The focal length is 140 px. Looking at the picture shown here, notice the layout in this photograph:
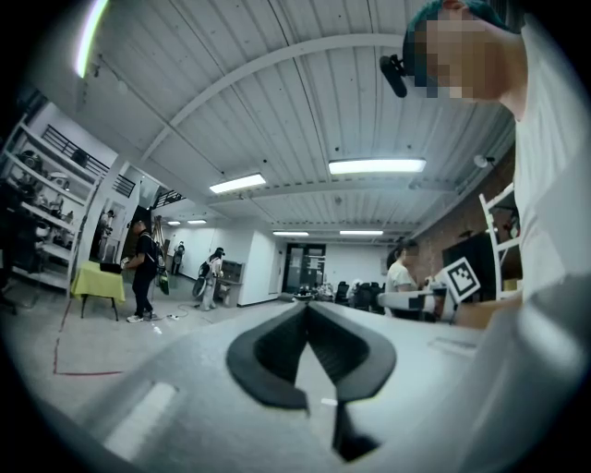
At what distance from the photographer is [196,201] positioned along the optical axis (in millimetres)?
3433

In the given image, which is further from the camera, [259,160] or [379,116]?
[259,160]

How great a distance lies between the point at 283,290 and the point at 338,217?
3.70 m

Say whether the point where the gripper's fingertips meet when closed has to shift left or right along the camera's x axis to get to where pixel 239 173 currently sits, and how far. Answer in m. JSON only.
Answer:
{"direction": "left", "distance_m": 1.298}

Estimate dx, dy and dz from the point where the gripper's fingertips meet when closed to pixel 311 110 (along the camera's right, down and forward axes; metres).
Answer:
(0.125, -1.619, 1.282)

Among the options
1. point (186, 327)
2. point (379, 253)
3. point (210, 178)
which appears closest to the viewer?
point (186, 327)

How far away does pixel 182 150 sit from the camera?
1943mm

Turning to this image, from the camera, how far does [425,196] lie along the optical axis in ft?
8.35

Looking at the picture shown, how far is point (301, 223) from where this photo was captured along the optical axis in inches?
194.43

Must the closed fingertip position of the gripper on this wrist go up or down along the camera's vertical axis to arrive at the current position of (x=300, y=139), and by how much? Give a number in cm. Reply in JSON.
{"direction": "up", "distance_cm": 148.3}

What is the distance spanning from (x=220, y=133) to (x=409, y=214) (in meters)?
4.82

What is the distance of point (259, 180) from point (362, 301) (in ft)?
11.09

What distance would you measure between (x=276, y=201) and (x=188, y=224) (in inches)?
206.88

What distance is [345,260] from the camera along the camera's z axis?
17.652 feet

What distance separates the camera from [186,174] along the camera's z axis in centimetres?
263.5

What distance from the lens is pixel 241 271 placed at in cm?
413.1

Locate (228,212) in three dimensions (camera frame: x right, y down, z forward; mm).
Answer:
(-2580, -806, 4602)

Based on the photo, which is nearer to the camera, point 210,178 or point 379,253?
point 210,178

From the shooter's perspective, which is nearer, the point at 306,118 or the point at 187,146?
the point at 306,118

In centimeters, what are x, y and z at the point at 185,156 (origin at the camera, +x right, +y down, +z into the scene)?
(-233.3, -159.3, 210.3)

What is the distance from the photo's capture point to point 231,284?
12.228 ft

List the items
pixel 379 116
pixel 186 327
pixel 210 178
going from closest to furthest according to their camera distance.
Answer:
pixel 379 116, pixel 186 327, pixel 210 178

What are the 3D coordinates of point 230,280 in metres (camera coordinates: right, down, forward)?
(-2.293, 1.461, 4.128)

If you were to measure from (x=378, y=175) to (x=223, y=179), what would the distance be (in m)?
3.31

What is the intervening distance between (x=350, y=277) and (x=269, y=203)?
4.05 meters

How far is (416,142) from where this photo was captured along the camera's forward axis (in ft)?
4.77

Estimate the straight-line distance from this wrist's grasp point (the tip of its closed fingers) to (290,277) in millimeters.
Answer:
5826
